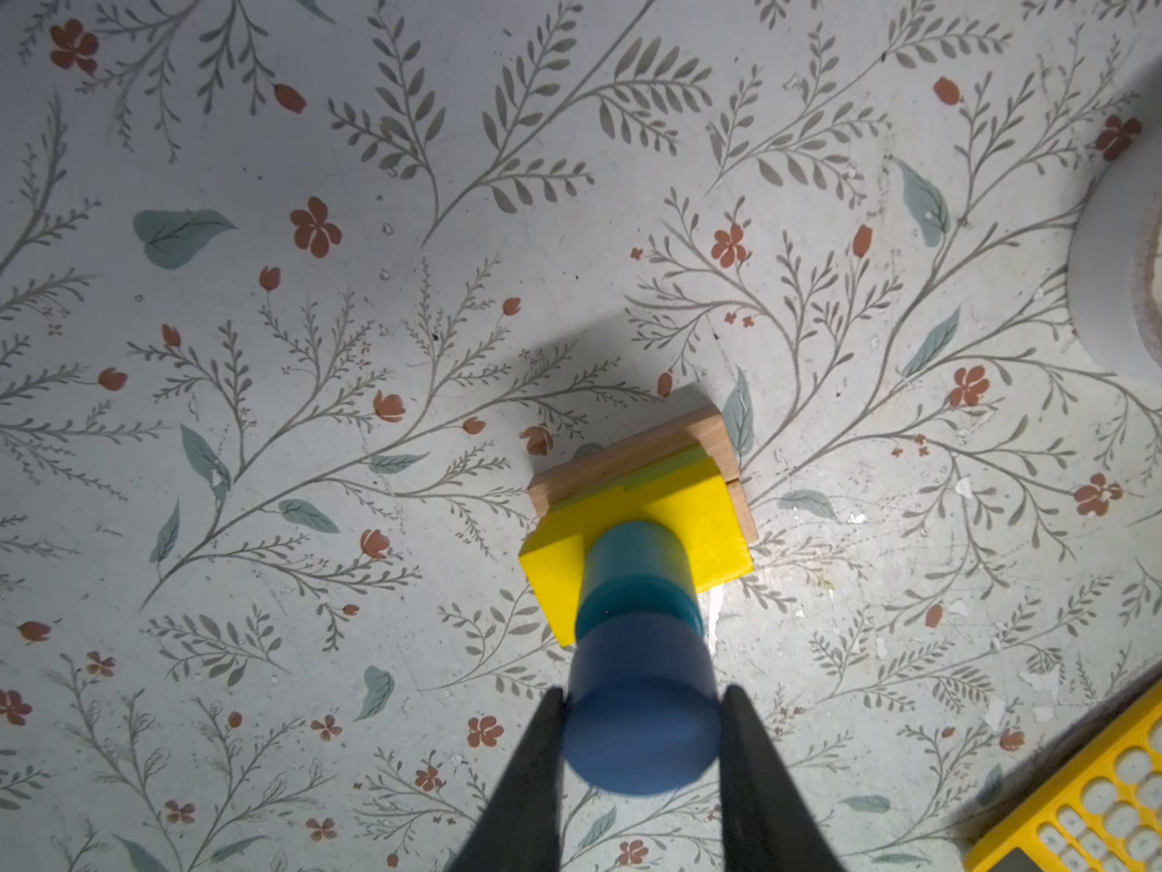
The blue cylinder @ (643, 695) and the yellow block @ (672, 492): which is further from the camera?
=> It would be the yellow block.
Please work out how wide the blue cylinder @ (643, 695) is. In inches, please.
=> Something like 1.0in.
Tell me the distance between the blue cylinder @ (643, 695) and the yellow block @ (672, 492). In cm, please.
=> I'd say 5.7cm.
